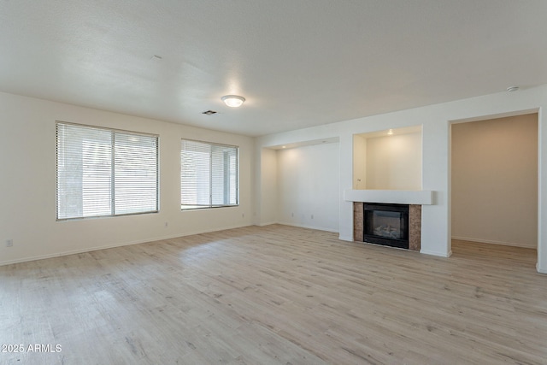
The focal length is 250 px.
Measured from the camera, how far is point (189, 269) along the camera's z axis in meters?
3.83

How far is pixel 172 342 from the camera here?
2078 millimetres

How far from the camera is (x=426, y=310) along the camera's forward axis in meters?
2.57

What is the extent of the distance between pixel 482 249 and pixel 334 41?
198 inches

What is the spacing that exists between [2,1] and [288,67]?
8.41ft

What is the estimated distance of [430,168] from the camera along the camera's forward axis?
4.68 metres

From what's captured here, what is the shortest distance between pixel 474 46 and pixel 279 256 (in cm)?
388

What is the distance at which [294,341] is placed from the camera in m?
2.09

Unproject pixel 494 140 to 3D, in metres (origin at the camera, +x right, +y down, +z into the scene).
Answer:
(4.70, -0.89, 5.36)

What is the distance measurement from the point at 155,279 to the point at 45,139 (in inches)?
131

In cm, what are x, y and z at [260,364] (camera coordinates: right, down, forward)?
(-10, 131, 182)

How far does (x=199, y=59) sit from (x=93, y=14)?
1.03m

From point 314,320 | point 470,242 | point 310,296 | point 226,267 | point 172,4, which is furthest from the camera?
point 470,242

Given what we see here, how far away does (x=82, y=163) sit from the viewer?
15.9 feet

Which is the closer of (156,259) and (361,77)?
(361,77)

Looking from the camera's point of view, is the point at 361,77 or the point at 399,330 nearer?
the point at 399,330

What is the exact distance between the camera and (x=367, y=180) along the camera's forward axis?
6.38 meters

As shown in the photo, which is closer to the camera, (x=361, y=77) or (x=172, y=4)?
(x=172, y=4)

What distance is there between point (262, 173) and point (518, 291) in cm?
604

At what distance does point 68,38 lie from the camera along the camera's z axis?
2469 mm

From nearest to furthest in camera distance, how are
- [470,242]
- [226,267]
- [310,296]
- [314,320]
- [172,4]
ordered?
[172,4] → [314,320] → [310,296] → [226,267] → [470,242]

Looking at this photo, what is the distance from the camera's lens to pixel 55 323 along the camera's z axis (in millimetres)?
2355

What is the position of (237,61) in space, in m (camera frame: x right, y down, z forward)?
(-0.43, -1.42, 2.97)
